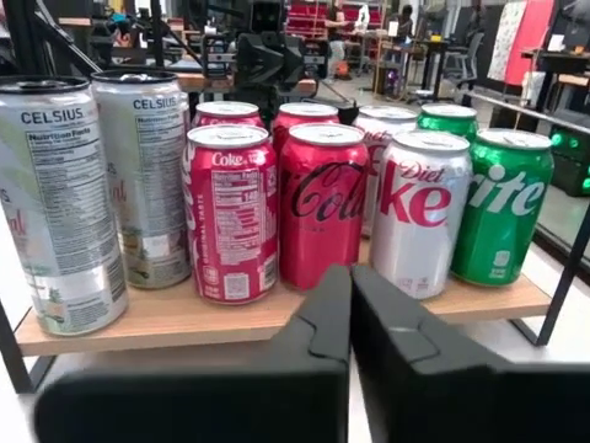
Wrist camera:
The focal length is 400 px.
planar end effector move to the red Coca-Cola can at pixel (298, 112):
left by 2.2 cm, then up by 2.2 cm
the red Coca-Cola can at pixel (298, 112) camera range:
35.3 cm
